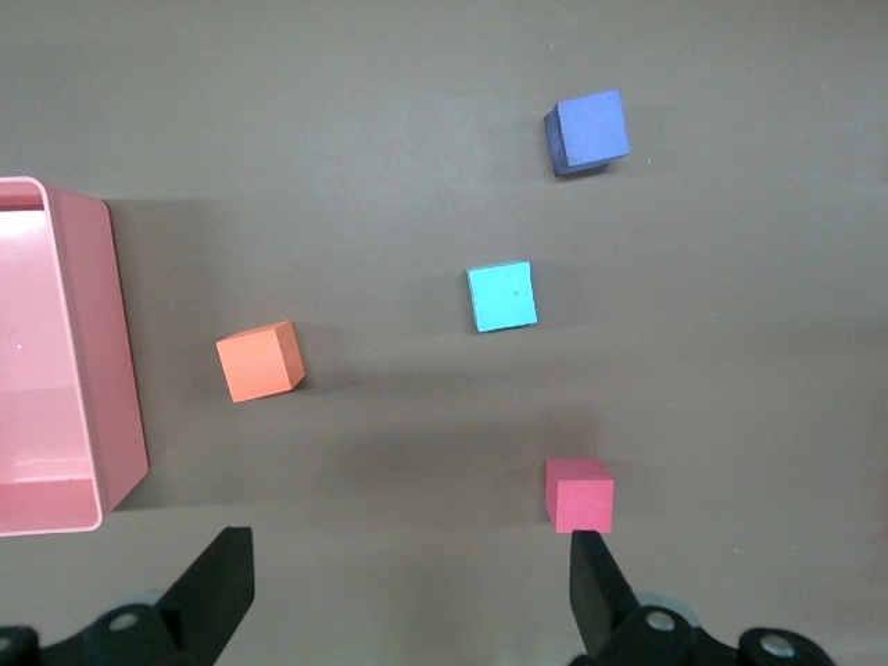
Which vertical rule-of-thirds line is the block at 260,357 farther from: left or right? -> right
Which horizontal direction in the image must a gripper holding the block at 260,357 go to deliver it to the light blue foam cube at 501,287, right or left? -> right
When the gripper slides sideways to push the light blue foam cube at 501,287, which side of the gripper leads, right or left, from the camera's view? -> right
